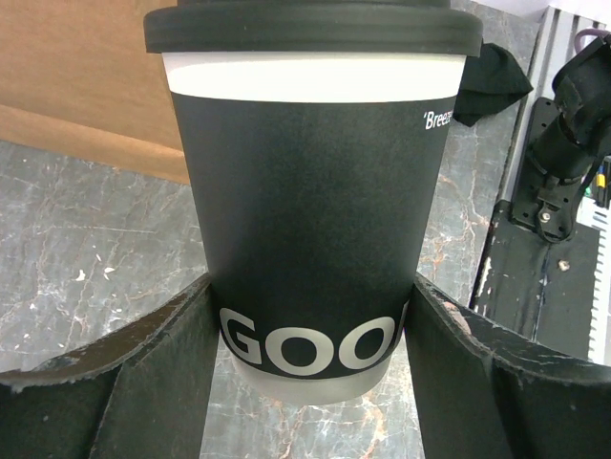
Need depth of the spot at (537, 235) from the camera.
438 mm
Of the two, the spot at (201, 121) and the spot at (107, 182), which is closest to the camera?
the spot at (201, 121)
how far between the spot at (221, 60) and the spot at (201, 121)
16 mm
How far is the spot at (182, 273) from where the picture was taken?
399 mm
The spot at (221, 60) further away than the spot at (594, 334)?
no
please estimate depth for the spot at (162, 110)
340 mm
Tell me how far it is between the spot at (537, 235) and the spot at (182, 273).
372 mm
